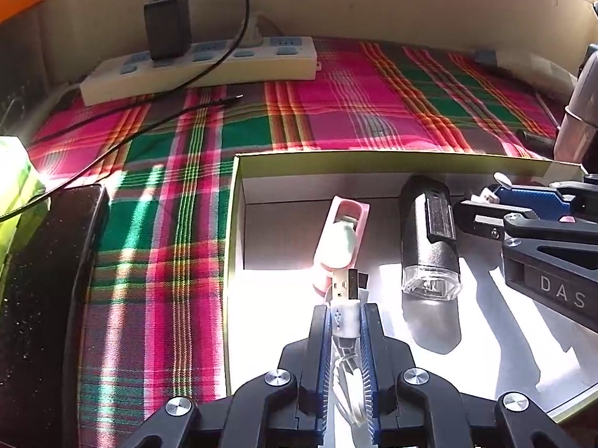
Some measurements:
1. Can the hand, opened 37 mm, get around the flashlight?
yes
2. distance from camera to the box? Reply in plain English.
About 140 mm.
